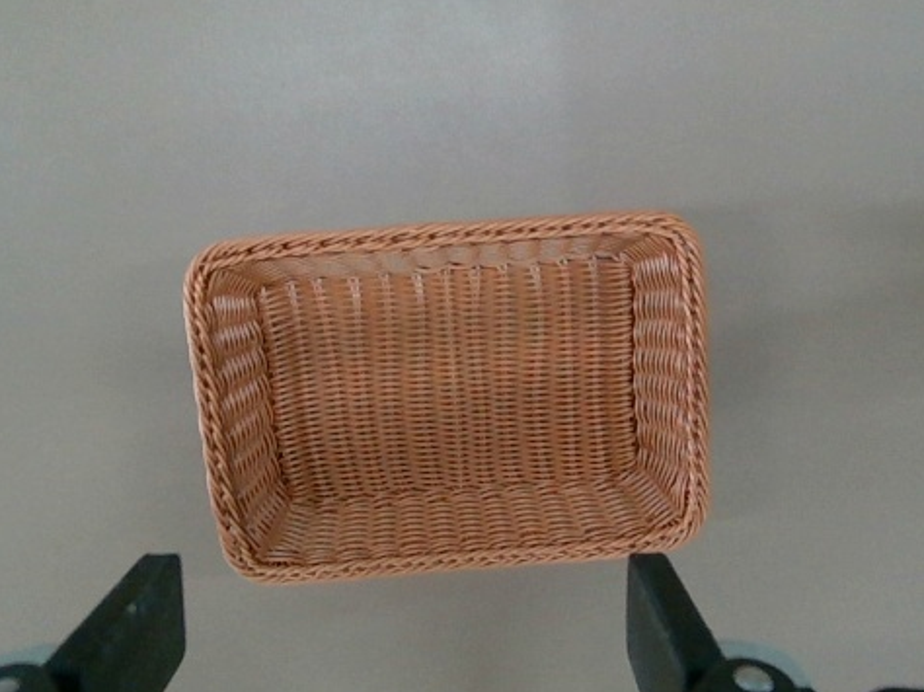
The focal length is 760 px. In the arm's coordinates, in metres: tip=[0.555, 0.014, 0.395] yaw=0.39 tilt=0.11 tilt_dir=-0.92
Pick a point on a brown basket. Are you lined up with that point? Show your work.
Brown basket: at (449, 542)
Going straight down, the gripper lands at: (424, 268)
Gap right in the image ≈ 0.012 m
Gap up in the image ≈ -0.194 m
Image right, in the arm's axes = (cos(yaw), sin(yaw)) = (cos(0.39), sin(0.39)) = (0.925, 0.380)
Image up, in the arm's axes = (-sin(yaw), cos(yaw)) = (-0.380, 0.925)
Move = gap right × image right + gap up × image up = 0.012 × (0.925, 0.380) + (-0.194) × (-0.380, 0.925) = (0.085, -0.175) m
New position = tip + move = (0.555, 0.014) + (0.085, -0.175) = (0.640, -0.161) m
Distance to move = √(0.085² + (-0.175)²) = 0.195 m
Lined up (within 0.02 m)? 0.195 ≥ 0.02, so no
